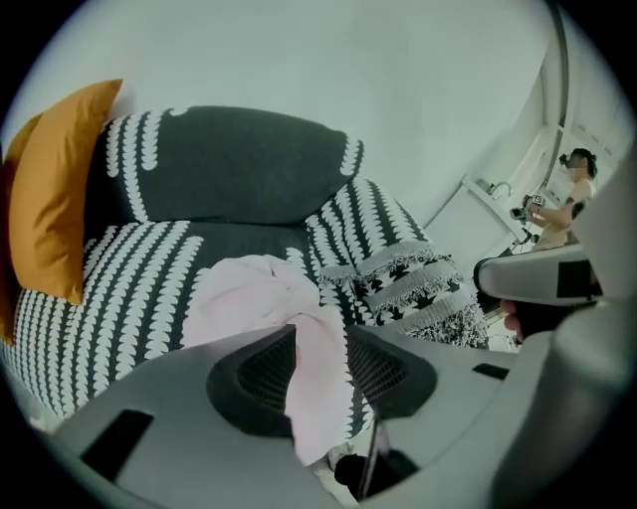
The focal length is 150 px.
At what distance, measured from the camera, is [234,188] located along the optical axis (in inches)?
13.68

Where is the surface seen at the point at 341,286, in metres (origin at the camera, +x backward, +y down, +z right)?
(-0.354, 0.081, 0.054)

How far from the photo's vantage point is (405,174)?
0.601 m

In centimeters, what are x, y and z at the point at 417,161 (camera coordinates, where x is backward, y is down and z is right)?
(-55.4, -42.2, 44.8)

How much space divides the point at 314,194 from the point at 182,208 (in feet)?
1.249

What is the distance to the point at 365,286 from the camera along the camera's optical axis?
1.172 feet

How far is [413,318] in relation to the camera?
0.783ft

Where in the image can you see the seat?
(150,257)

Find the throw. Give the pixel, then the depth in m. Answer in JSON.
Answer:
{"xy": [418, 284], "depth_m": 0.238}

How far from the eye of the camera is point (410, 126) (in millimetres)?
417

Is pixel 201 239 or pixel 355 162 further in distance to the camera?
pixel 355 162

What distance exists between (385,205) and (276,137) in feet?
1.072

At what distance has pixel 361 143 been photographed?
40.6 centimetres

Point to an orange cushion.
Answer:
[65,188]

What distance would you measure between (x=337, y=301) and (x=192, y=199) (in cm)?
45.6

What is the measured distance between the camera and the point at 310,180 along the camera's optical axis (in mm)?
404

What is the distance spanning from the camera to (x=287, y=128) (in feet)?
1.036

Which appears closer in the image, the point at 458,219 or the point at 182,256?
the point at 182,256

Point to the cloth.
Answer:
(248,294)

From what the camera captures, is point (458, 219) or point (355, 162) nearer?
point (355, 162)

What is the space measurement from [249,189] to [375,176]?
0.498m
